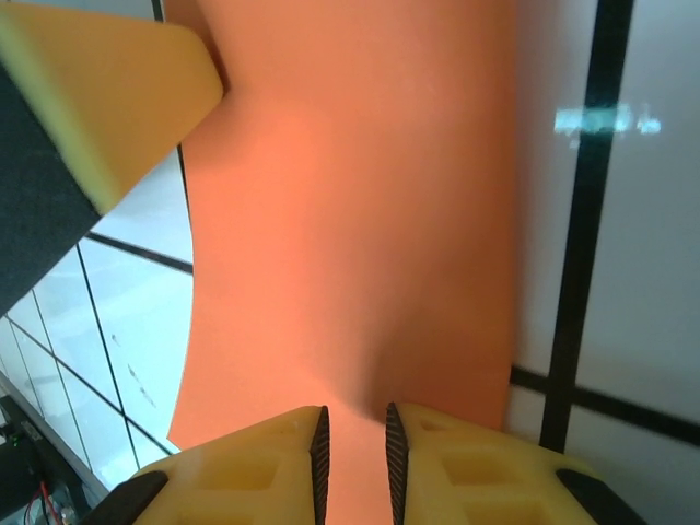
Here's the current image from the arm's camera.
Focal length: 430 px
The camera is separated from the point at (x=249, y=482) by 6.9 cm.
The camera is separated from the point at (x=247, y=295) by 11.3 cm.
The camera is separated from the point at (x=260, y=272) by 10.7 cm.
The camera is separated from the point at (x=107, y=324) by 19.5 cm.
